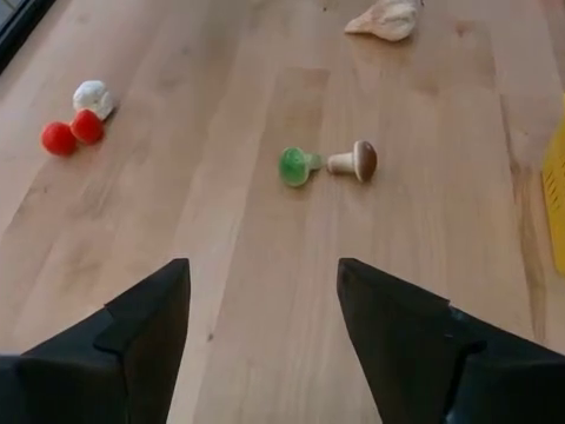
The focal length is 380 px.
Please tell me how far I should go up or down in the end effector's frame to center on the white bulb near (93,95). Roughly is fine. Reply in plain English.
It's 0.04 meters up.
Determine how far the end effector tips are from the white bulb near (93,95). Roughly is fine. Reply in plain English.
It's 0.30 meters.
